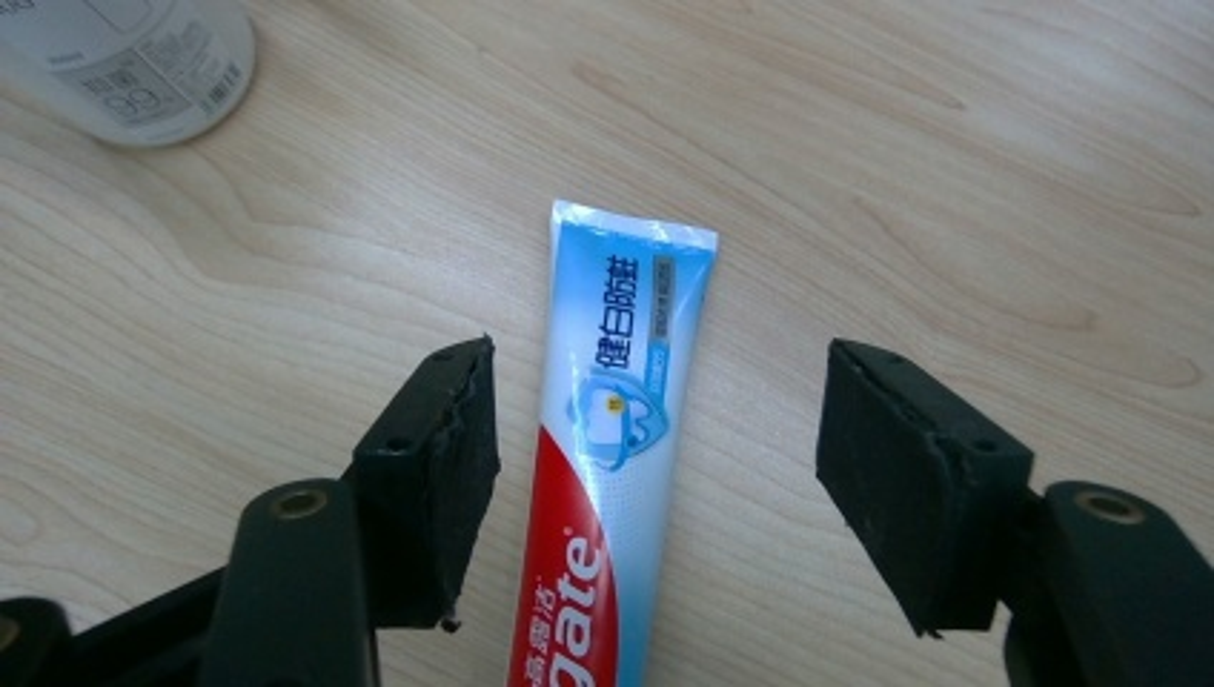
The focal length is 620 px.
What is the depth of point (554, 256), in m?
0.205
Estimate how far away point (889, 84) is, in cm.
24.1
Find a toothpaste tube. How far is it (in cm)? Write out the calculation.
Pixel: (631, 264)
Edge pixels: (539, 444), (673, 457)
Apparent span = sqrt((673 - 539)^2 + (457 - 444)^2) = 135 px
True span: about 4.1 cm
Distance = focal length * true span / apparent span = 620 * 4.1 / 135 = 18.8 cm
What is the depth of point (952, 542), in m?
0.069
